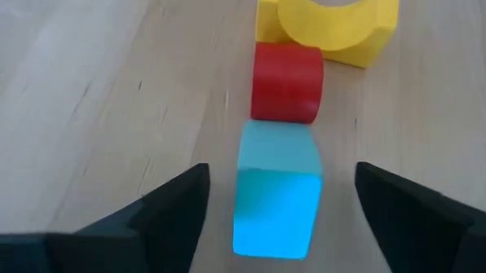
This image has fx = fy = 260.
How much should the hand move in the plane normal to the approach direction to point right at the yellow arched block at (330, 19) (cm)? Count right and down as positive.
[2.5, -6.2]

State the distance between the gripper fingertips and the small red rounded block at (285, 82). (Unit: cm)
3.8

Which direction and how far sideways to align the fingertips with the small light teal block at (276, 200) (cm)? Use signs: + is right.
-0.5

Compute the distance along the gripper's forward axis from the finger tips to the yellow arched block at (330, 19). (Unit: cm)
4.8

